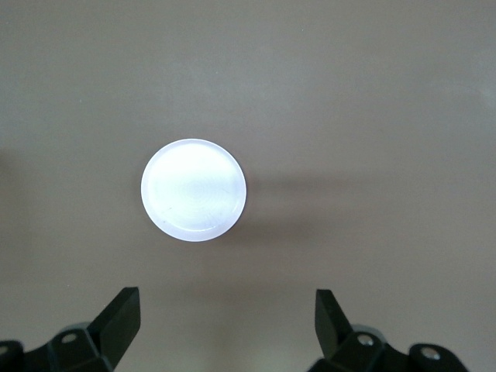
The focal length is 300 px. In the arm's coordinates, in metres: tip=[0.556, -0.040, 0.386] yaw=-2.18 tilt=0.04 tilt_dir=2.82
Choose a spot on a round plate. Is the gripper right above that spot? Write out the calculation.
Round plate: at (194, 190)
Going straight down, the gripper lands at: (239, 188)
Gap right in the image ≈ -0.082 m
Gap up in the image ≈ -0.003 m
Image right, in the arm's axes = (cos(yaw), sin(yaw)) = (cos(-2.18), sin(-2.18)) = (-0.572, -0.820)
Image up, in the arm's axes = (-sin(yaw), cos(yaw)) = (0.820, -0.572)
Move = gap right · image right + gap up · image up = -0.082 · (-0.572, -0.820) + (-0.003) · (0.820, -0.572) = (0.044, 0.069) m
Target = tip + move = (0.556, -0.040) + (0.044, 0.069) = (0.600, 0.029) m
Distance to move = √(0.044² + 0.069²) = 0.082 m
Lined up (within 0.02 m)? 0.082 ≥ 0.02, so no
